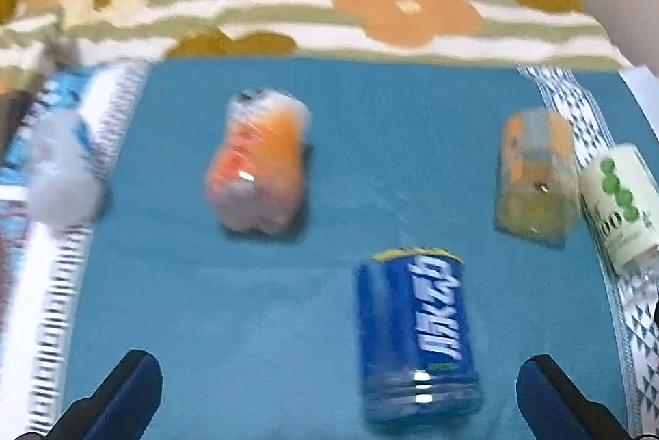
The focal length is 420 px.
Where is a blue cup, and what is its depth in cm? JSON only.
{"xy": [416, 334], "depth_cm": 19.1}
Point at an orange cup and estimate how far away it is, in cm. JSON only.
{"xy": [259, 174], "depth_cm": 23.8}
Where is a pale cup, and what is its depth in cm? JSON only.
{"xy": [61, 171], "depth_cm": 23.6}
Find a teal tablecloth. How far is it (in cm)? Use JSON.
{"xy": [276, 308], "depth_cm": 25.7}
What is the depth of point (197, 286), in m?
0.261
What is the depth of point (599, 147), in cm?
34.2
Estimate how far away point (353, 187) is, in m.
0.302
